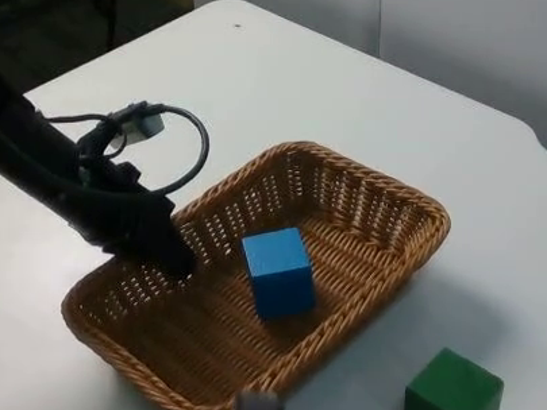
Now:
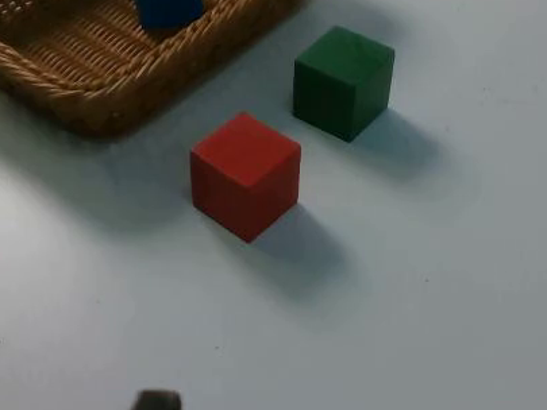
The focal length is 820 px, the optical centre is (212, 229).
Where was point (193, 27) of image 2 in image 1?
[308, 342]
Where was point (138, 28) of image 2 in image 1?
[255, 318]
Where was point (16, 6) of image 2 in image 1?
[146, 296]
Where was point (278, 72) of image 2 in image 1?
[387, 370]
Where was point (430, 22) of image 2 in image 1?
[535, 317]
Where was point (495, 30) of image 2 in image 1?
out of view
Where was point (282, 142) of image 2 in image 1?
out of view
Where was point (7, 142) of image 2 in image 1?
out of view
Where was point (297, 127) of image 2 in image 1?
out of view
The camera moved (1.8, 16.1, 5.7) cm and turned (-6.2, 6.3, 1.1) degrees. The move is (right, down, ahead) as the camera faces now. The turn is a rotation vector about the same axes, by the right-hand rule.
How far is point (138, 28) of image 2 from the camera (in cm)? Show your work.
Match in image 1: (255, 318)
Lens distortion: small
Without the rotation = (255, 318) rotated by (6.2, -6.3, -1.1) degrees = (166, 229)
Shift in y = 229 - 28 = 201 px
Pixels from centre = 229 - 229 = 0 px
Depth = (focal length × move down - pixels from centre × move ahead) / shift = (820 × 16.1 - 0 × 5.7) / 201 = (13202 - 0) / 201 = 13202 / 201 = 65.7 cm
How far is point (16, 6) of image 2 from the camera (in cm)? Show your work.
Match in image 1: (146, 296)
Lens distortion: small
Without the rotation = (146, 296) rotated by (6.2, -6.3, -1.1) degrees = (55, 210)
Shift in y = 210 - 6 = 204 px
Pixels from centre = 210 - 229 = -19 px
Depth = (focal length × move down - pixels from centre × move ahead) / shift = (820 × 16.1 - (-19) × 5.7) / 204 = (13202 - (-108.3)) / 204 = 13310.3 / 204 = 65.2 cm
